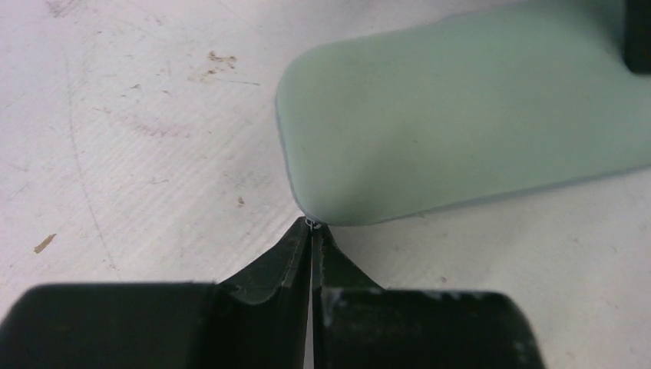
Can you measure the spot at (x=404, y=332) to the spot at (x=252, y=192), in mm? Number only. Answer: 139
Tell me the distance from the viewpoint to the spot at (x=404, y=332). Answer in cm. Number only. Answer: 3.1
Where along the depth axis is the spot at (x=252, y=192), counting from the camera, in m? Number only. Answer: 0.162
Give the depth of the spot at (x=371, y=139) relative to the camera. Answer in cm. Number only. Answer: 15.8
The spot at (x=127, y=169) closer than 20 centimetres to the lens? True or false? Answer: true
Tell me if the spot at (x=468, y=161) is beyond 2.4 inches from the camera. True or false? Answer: true
